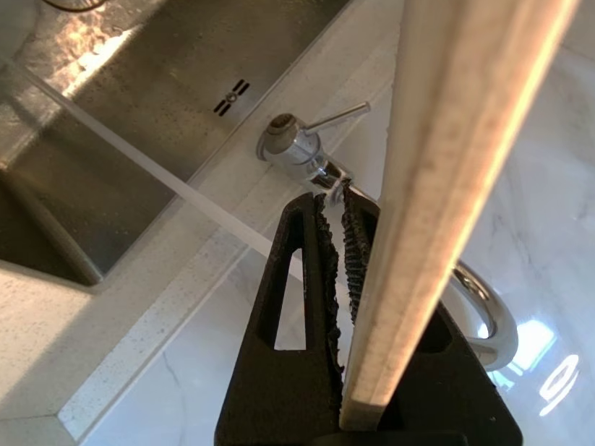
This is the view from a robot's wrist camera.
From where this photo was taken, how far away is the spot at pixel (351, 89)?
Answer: 657 millimeters.
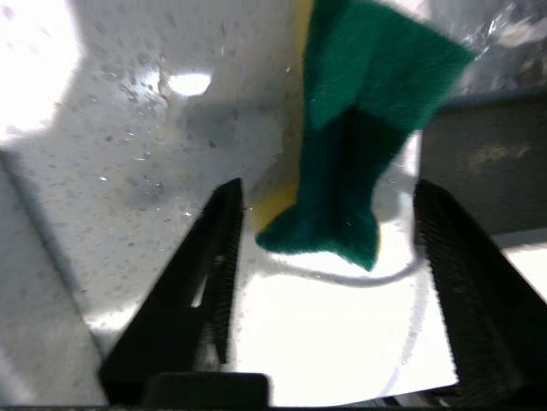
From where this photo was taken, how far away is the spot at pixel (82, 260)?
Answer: 159 millimeters.
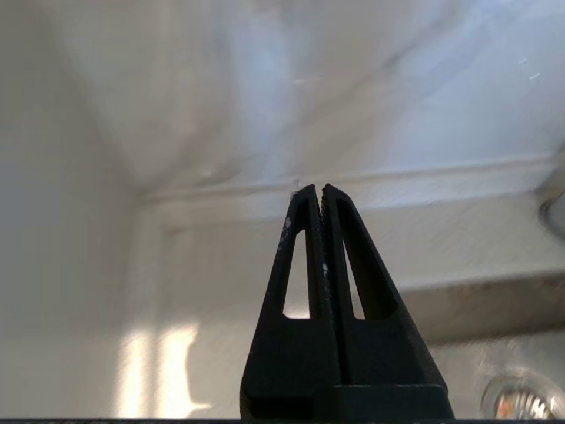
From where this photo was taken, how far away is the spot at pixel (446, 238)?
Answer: 453 millimeters.
